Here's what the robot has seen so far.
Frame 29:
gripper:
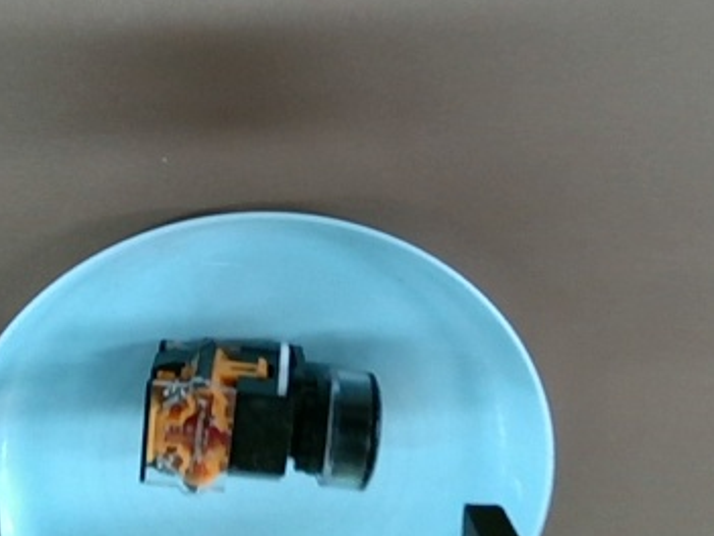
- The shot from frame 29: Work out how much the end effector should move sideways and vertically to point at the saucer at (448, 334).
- 61 millimetres right / 19 millimetres up
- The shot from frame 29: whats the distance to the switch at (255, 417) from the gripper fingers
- 55 millimetres
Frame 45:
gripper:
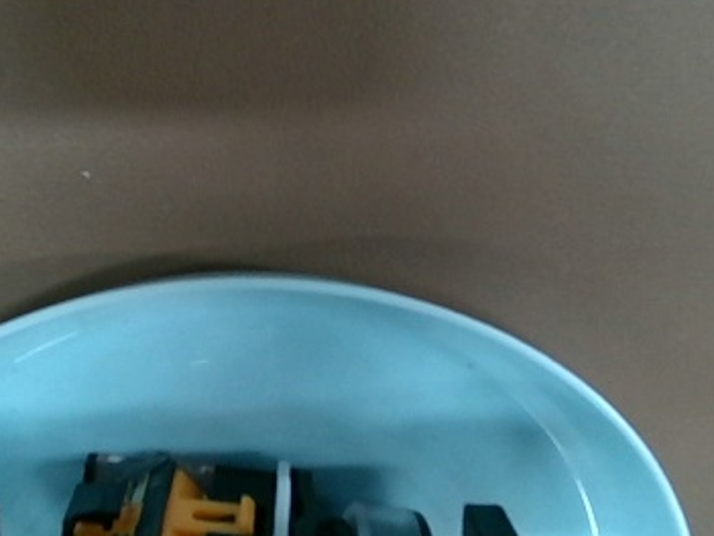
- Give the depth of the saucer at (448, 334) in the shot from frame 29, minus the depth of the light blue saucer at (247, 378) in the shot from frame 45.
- 98 millimetres
